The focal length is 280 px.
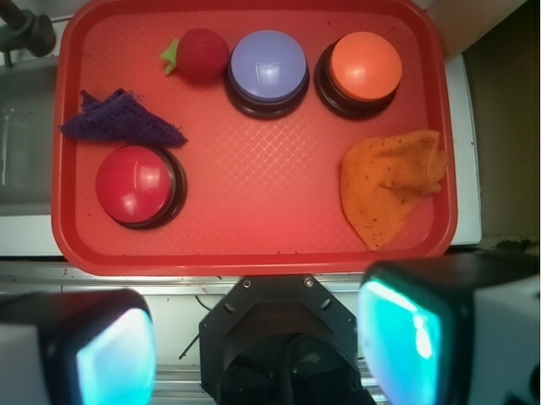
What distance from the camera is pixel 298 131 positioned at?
0.927 ft

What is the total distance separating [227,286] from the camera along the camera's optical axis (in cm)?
27.5

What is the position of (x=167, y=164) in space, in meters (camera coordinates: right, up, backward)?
(-0.083, 0.039, -0.259)

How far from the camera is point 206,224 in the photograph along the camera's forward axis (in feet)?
0.914

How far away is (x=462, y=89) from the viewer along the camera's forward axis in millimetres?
287

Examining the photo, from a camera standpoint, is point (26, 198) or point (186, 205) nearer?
point (186, 205)

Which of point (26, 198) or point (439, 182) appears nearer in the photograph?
point (439, 182)

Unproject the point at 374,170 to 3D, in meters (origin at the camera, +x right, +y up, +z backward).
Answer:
(0.116, 0.036, -0.271)

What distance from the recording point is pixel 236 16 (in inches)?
11.32

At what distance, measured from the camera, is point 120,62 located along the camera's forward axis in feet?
0.933

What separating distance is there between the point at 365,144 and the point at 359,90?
0.052 m

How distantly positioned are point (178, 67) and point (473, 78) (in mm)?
313

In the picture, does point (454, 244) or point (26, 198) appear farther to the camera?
point (26, 198)

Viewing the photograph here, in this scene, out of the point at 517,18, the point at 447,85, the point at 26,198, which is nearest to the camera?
the point at 517,18

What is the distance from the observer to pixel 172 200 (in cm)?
26.0

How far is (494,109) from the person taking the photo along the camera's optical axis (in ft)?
0.851

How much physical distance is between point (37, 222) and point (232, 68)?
259mm

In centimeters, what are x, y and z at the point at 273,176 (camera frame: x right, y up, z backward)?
(1.7, 3.0, -28.1)

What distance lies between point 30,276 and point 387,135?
40.3 centimetres

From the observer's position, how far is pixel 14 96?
330 millimetres

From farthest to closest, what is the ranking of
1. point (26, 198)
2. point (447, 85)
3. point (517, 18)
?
point (26, 198) > point (447, 85) > point (517, 18)

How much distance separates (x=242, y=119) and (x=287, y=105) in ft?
0.158

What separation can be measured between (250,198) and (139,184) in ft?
0.342
